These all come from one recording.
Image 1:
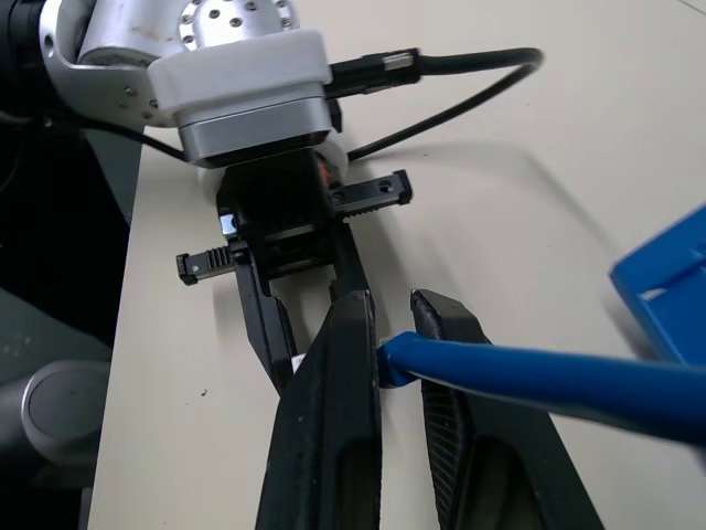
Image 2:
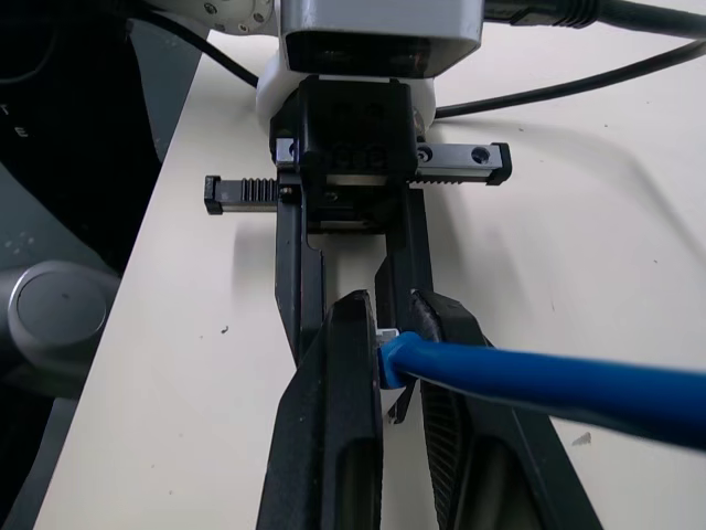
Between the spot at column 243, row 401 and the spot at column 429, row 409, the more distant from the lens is the spot at column 243, row 401.
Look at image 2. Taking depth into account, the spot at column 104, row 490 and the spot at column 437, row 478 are 11 cm apart.
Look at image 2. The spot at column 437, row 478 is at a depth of 8 cm.
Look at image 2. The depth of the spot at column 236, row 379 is 15 cm.
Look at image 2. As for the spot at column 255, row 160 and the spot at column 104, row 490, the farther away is the spot at column 255, row 160.
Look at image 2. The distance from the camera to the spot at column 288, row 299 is 13 cm.
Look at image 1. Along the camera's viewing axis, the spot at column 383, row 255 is 22 cm out.
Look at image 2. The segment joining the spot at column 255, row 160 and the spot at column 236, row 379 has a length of 10 cm.
